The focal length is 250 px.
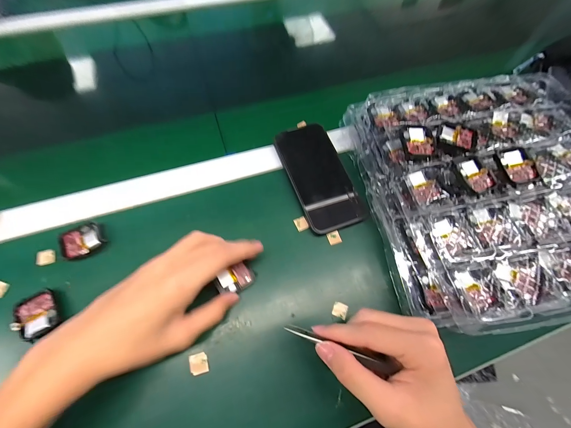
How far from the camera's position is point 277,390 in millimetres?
249

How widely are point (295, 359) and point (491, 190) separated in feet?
0.898

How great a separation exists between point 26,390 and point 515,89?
0.602 metres

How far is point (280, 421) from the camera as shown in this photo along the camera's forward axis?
23.9 cm

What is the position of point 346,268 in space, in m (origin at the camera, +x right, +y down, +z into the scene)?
(0.072, 0.065, 0.295)

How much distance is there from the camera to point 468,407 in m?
0.813

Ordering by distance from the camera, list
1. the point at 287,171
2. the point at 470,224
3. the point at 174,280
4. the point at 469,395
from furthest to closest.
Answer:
1. the point at 469,395
2. the point at 287,171
3. the point at 470,224
4. the point at 174,280

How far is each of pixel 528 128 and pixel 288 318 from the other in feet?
1.251

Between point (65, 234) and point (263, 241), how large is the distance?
0.230 m

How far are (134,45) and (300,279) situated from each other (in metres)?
0.821

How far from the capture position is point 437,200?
26.4 cm

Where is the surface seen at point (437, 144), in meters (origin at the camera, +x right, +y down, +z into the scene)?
(0.176, -0.080, 0.287)

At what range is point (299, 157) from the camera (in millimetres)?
339

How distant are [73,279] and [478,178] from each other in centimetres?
45.8

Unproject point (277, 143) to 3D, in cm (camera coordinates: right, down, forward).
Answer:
(-1.1, -10.0, 35.2)

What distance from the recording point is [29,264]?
0.284 m

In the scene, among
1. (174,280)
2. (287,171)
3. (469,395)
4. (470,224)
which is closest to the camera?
(174,280)

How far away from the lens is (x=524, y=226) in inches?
10.05

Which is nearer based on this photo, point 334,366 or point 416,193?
point 334,366

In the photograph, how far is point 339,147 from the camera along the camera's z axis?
376mm

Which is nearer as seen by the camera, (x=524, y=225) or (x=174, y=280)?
(x=174, y=280)

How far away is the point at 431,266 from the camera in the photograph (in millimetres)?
244
